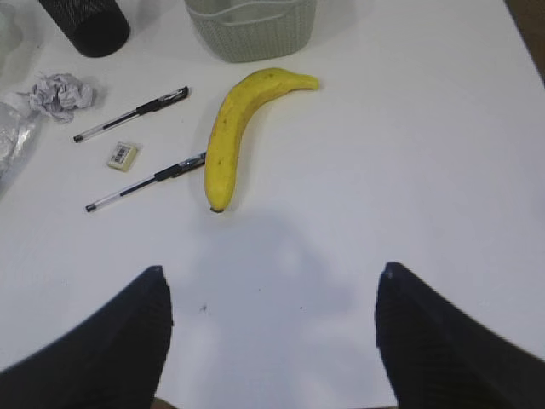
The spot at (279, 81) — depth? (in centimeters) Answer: around 47.9 cm
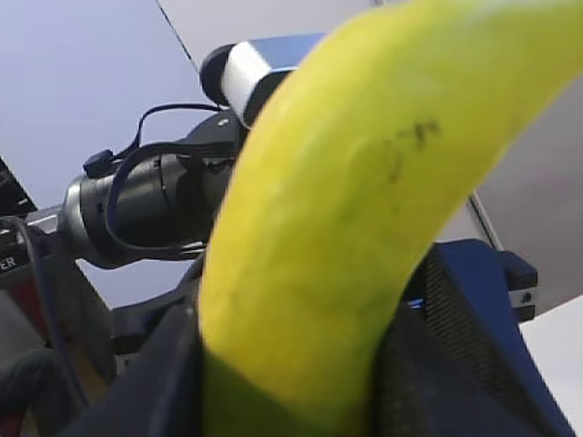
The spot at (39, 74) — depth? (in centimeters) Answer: around 128.1 cm
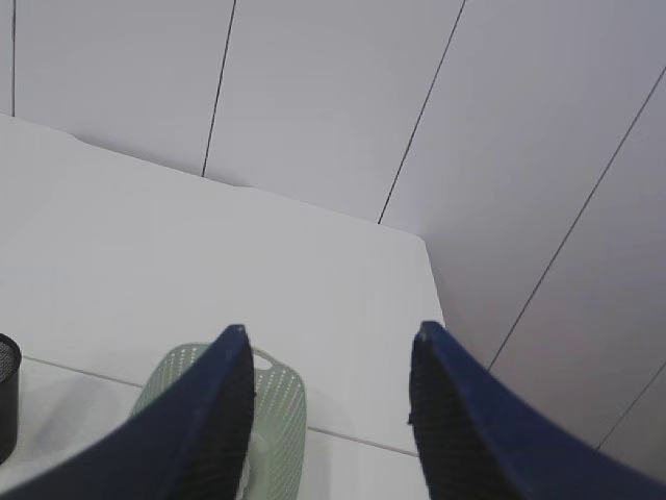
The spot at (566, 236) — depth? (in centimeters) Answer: around 108.1 cm
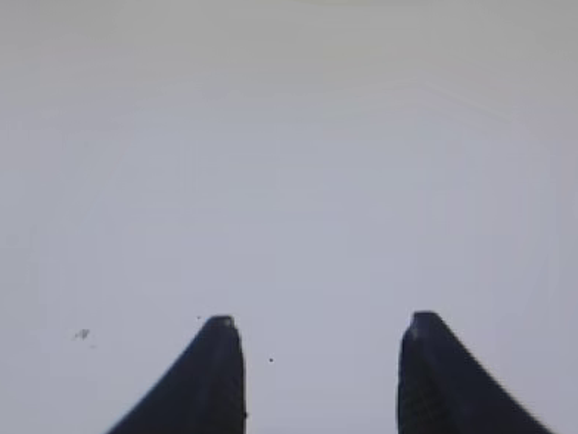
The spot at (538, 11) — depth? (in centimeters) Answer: around 52.7 cm
